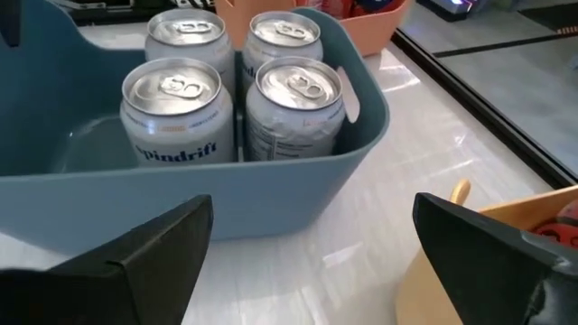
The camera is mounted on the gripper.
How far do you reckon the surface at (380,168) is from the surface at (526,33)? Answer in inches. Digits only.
137.1
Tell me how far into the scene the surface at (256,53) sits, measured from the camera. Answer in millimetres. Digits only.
224
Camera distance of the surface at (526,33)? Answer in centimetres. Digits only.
276.2
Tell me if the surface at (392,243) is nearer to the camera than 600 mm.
yep
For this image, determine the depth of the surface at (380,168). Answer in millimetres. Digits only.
317
